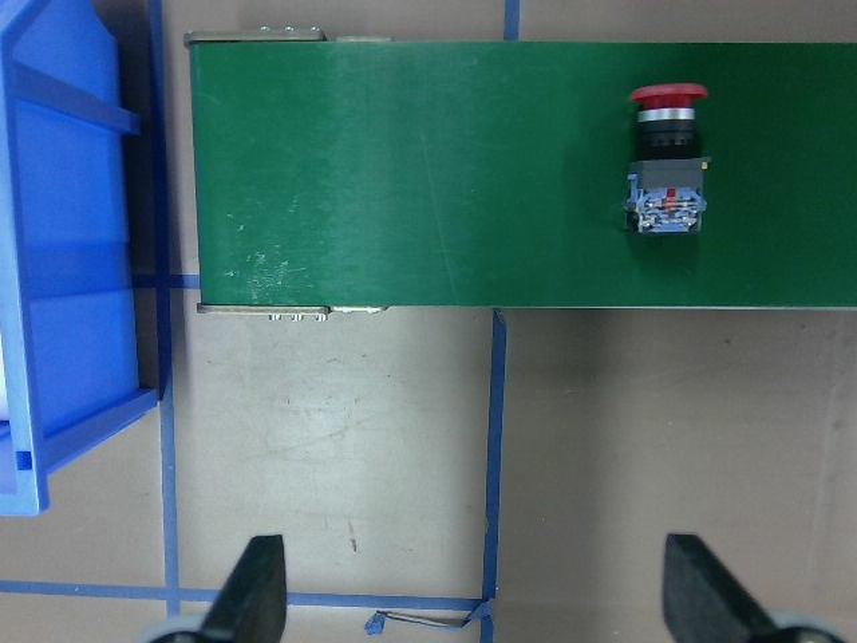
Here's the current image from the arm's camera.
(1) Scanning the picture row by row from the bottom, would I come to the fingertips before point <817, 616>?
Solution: No
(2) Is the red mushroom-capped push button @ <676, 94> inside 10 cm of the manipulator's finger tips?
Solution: No
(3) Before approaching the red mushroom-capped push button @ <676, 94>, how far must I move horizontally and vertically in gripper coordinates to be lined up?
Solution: Right by 12.2 cm, up by 16.3 cm
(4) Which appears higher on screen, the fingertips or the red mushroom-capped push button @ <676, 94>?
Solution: The red mushroom-capped push button @ <676, 94>
